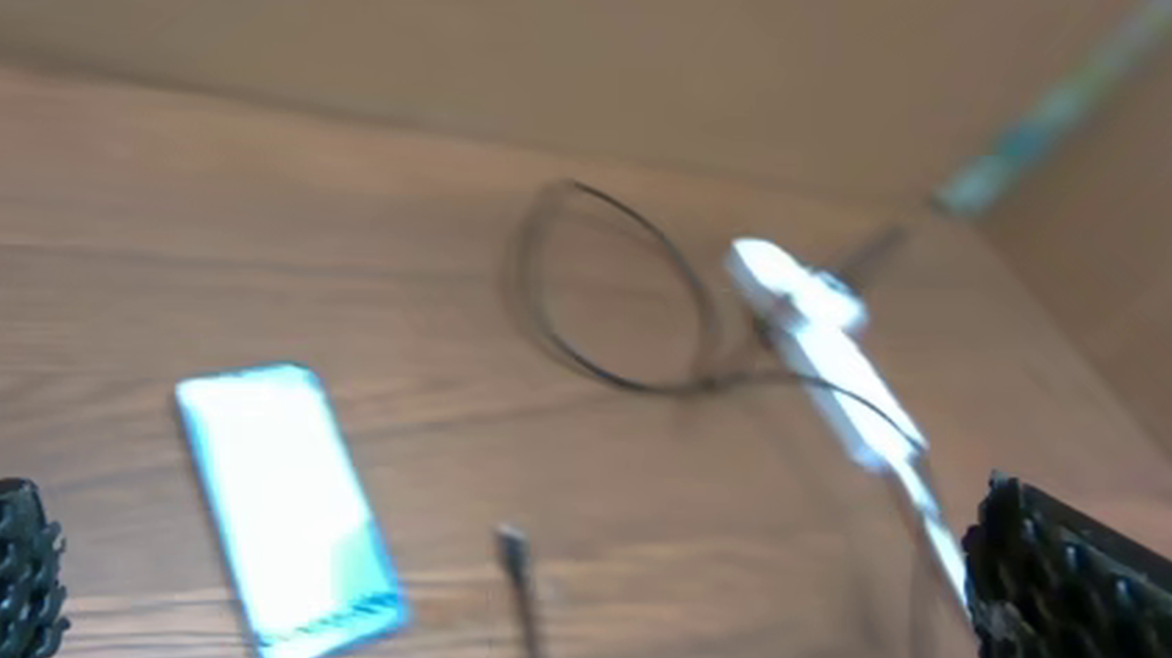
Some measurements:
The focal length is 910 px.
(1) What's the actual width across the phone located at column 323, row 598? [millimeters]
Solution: 76 mm.
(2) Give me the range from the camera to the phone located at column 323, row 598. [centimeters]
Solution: 43.4 cm.
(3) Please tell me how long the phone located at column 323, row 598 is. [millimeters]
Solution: 156 mm.
